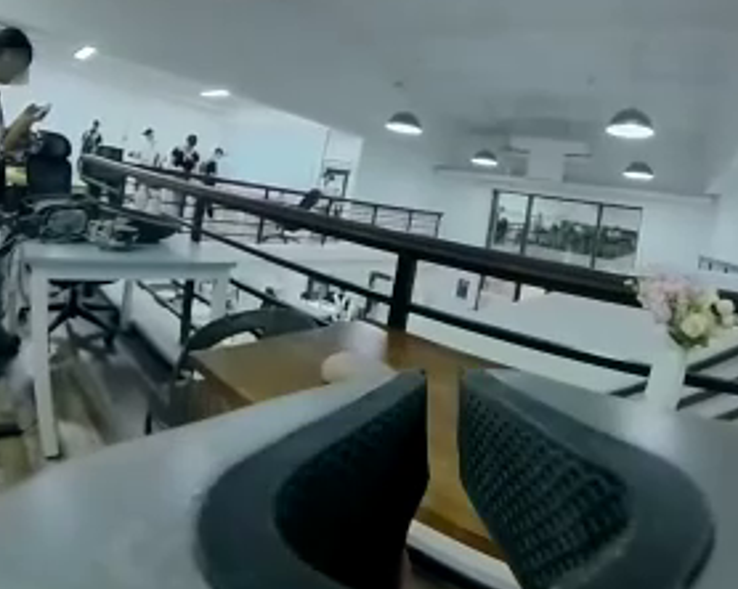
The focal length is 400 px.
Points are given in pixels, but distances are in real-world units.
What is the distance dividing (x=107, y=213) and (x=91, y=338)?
118.4 centimetres

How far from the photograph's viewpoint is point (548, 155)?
196.43 inches

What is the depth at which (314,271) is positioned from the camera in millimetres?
1573

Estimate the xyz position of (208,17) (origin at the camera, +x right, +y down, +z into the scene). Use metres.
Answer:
(-1.770, -2.702, 3.408)

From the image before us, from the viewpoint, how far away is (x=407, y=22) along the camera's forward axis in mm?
3972

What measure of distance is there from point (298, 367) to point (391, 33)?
186.30 inches

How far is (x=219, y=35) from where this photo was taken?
11.808 ft

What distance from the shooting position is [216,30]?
354.0 cm

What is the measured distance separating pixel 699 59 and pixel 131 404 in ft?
18.381

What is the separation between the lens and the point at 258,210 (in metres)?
1.725

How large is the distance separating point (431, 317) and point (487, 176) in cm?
492.8

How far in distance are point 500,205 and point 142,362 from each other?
197.76 inches

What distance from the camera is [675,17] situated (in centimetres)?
250.4

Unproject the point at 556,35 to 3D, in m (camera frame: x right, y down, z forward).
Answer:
(2.025, -2.759, 3.455)

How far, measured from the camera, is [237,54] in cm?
383.3

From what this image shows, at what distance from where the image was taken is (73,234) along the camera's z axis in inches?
53.69

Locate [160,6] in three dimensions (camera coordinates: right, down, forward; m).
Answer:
(-2.163, -2.616, 3.108)
